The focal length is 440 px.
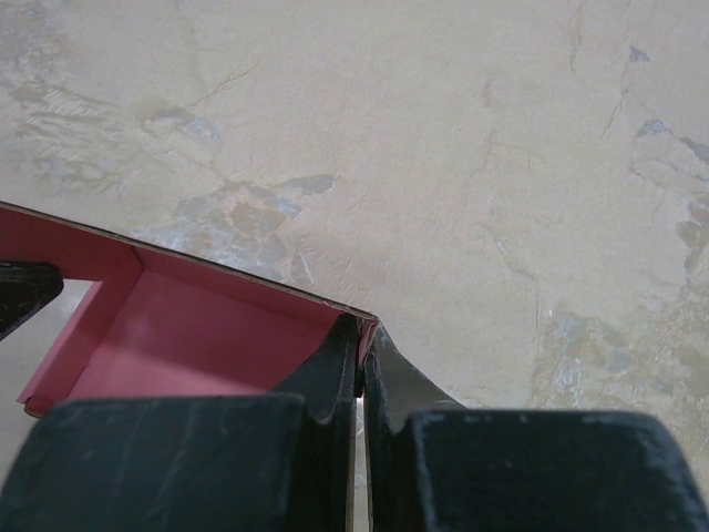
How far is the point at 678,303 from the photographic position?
25.6 cm

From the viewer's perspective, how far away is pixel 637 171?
0.29m

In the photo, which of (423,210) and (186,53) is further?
(186,53)

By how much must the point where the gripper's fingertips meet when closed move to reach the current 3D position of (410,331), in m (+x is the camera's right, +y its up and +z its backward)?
(0.026, -0.013, -0.082)

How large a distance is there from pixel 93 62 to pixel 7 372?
0.632 ft

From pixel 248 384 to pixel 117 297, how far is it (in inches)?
3.19

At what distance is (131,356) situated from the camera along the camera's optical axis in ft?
0.71

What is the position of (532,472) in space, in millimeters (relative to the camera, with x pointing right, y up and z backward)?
(12, -14, -30)

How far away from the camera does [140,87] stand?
0.27 metres

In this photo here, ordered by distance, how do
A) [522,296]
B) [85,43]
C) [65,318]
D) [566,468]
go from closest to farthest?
[566,468] → [65,318] → [522,296] → [85,43]

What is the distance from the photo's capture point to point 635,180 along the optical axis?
28.6 centimetres

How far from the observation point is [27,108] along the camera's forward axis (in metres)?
0.26

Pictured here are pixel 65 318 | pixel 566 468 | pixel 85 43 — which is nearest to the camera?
pixel 566 468

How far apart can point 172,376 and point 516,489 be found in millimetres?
216

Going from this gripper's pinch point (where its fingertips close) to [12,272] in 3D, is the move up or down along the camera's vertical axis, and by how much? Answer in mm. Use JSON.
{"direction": "up", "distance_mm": 18}

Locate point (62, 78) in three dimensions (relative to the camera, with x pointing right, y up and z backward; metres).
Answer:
(-0.185, 0.120, -0.265)

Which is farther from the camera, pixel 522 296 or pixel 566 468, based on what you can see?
pixel 522 296

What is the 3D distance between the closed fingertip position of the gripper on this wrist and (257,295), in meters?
0.10

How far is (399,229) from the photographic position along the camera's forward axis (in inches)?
9.95

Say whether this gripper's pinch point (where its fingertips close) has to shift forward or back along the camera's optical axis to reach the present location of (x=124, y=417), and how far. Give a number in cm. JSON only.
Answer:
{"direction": "back", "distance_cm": 11.6}

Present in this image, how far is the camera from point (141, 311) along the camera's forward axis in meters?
0.23

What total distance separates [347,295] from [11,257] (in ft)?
0.47

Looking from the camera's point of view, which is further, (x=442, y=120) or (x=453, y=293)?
(x=442, y=120)

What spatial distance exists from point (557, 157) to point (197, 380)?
256 mm

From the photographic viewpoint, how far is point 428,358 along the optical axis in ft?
0.74

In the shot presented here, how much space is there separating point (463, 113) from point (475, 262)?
0.353ft

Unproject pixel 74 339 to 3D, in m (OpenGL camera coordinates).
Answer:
(-0.134, -0.031, -0.200)
